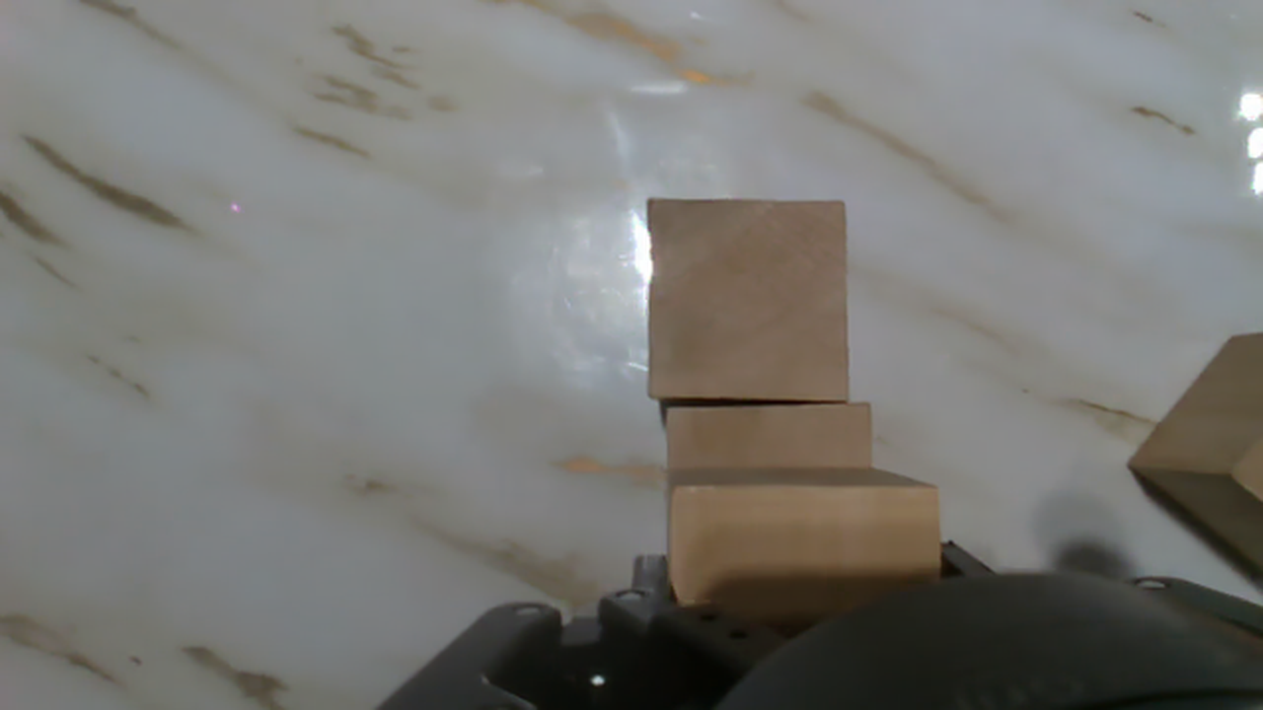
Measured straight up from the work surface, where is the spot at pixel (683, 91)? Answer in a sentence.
Relative to the work surface, the height of the spot at pixel (683, 91) is 0.0 inches.
